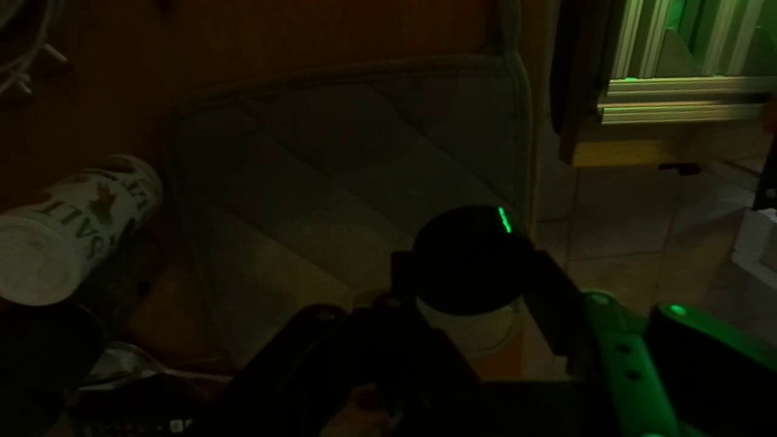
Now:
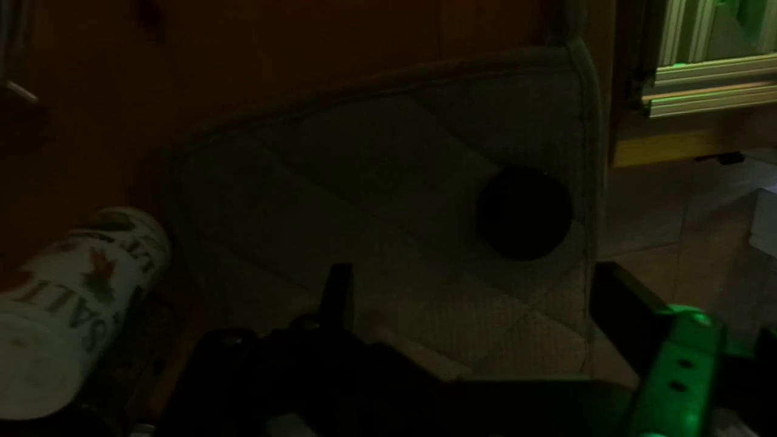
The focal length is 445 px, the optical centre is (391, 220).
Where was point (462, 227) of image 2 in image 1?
[410, 200]
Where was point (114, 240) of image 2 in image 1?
[117, 179]
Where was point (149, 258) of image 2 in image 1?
[144, 198]
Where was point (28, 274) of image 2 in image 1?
[48, 194]
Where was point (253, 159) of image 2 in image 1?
[236, 124]
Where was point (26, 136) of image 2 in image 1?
[51, 86]
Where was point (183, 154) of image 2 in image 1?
[178, 114]
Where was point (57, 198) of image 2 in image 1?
[72, 141]
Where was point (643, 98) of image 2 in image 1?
[598, 106]
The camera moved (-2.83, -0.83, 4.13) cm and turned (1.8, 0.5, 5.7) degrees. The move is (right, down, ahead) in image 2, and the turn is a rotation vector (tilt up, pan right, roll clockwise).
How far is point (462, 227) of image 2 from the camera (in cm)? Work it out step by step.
Match in image 1: (410, 200)
Lens distortion: small
With the camera's turn undone = (410, 200) rotated by (-1.8, -0.5, -5.7) degrees = (405, 212)
Shift in x = 405 - 462 = -57 px
Pixels from centre = 405 - 391 = 14 px
Depth = (focal length * move right - pixels from centre * move ahead) / shift = (445 * (-2.83) - 14 * 4.13) / (-57) = (-1259.35 - 57.82) / (-57) = -1317.17 / (-57) = 23.1 cm
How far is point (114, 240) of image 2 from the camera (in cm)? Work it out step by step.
Match in image 1: (117, 179)
Lens distortion: small
With the camera's turn undone = (117, 179) rotated by (-1.8, -0.5, -5.7) degrees = (110, 221)
Shift in y = 221 - 240 = -19 px
Pixels from centre = 221 - 220 = 1 px
Depth = (focal length * move down - pixels from centre * move ahead) / shift = (445 * (-0.83) - 1 * 4.13) / (-19) = (-369.35 - 4.13) / (-19) = -373.48 / (-19) = 19.7 cm
